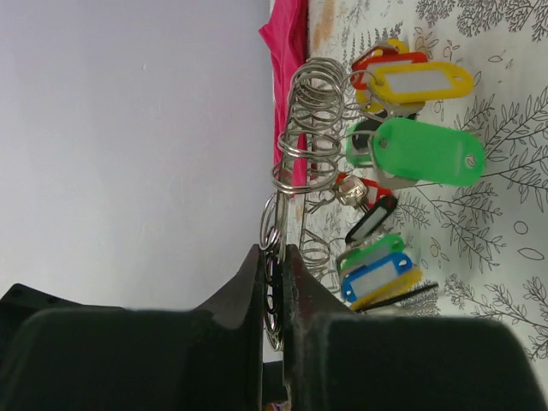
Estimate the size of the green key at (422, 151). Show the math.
Physical span ≈ 4.7 cm
Opposite edges: (372, 140), (484, 165)
Span in pixels = √((484 − 372)² + (165 − 140)²) = 115 px
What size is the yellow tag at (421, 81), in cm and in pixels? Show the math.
Physical span ≈ 4.7 cm
Opposite edges: (369, 85), (472, 79)
Span in pixels = √((472 − 369)² + (85 − 79)²) = 103 px
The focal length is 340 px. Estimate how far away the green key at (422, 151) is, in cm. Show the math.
Depth = focal length × physical span / span in pixels = 340 × 4.7 / 115 = 13.9 cm
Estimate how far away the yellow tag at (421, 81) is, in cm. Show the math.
Depth = focal length × physical span / span in pixels = 340 × 4.7 / 103 = 15.5 cm
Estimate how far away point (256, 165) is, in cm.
80.6
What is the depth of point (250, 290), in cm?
9.2
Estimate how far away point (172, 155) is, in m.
0.77
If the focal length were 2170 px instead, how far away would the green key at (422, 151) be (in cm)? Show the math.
Depth = focal length × physical span / span in pixels = 2170 × 4.7 / 115 = 88.7 cm
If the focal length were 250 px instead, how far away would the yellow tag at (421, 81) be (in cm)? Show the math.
Depth = focal length × physical span / span in pixels = 250 × 4.7 / 103 = 11.4 cm
